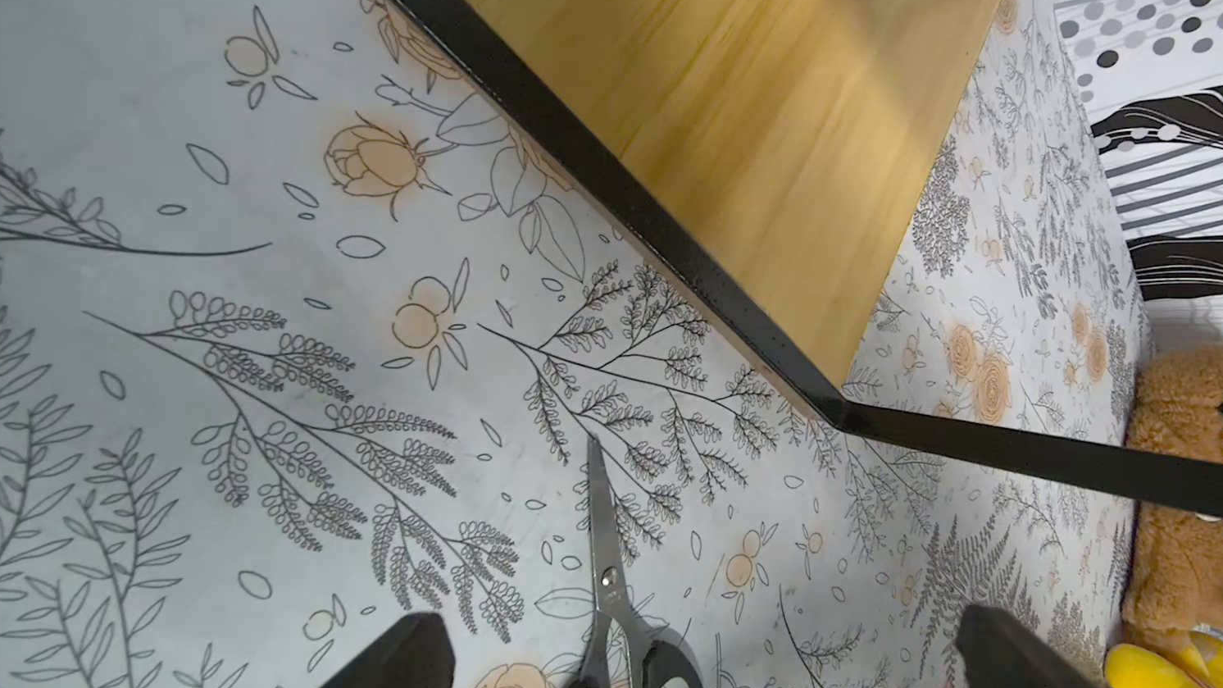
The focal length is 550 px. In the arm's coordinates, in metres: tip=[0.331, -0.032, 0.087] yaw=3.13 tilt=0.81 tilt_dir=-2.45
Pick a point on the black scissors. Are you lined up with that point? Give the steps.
Black scissors: at (659, 662)
Going straight down, the gripper lands at: (521, 516)
Gap right in the image ≈ 0.046 m
Gap up in the image ≈ -0.053 m
Image right, in the arm's axes = (cos(yaw), sin(yaw)) = (cos(3.13), sin(3.13)) = (-1.000, 0.012)
Image up, in the arm's axes = (-sin(yaw), cos(yaw)) = (-0.012, -1.000)
Move = gap right × image right + gap up × image up = 0.046 × (-1.000, 0.012) + (-0.053) × (-0.012, -1.000) = (-0.045, 0.054) m
Goal = tip + move = (0.331, -0.032) + (-0.045, 0.054) = (0.286, 0.022) m
Length of the move = √((-0.045)² + 0.054²) = 0.070 m
Lined up (within 0.02 m)? 0.070 ≥ 0.02, so no
